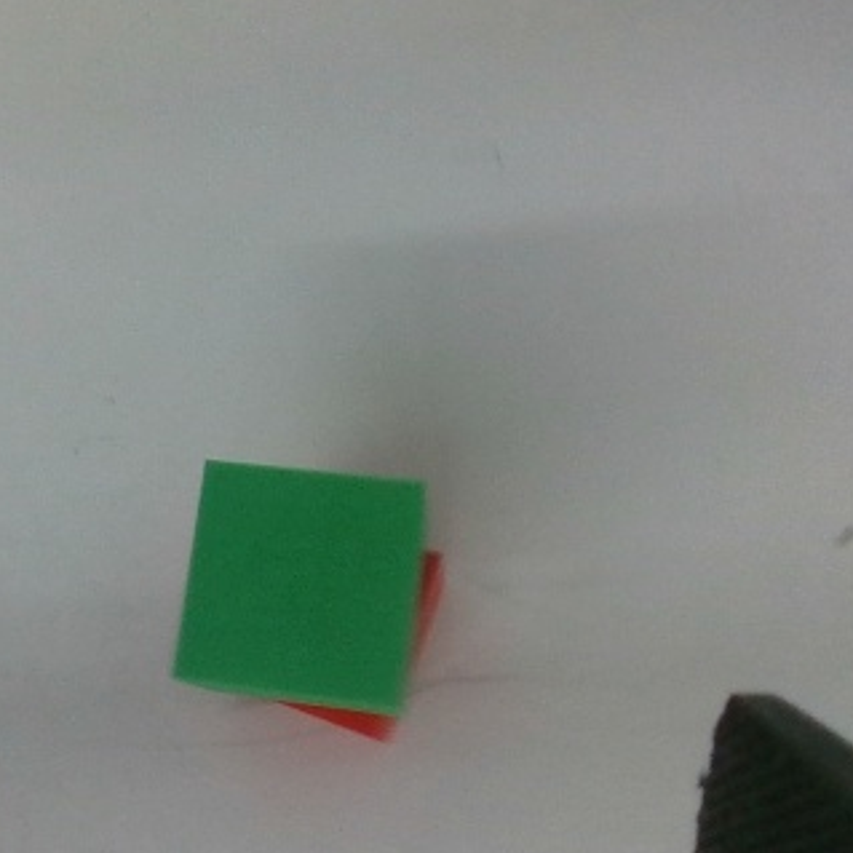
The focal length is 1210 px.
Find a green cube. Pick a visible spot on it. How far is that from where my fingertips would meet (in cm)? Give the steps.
Where the fingertips would meet: pixel (335, 777), depth ≈ 11.9 cm
Green cube: pixel (306, 554), depth ≈ 26.8 cm
Ahead = object depth - fingertip depth = 26.8 - 11.9 = 14.9 cm
Right of the fingertips ≈ 0.2 cm
Down from the fingertips ≈ -0.9 cm
Distance = √(ahead² + right² + down²) = √(14.9² + 0.2² + (-0.9)²) = 14.9 cm
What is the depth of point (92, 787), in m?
0.37
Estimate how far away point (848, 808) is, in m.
0.09
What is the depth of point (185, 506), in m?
0.38
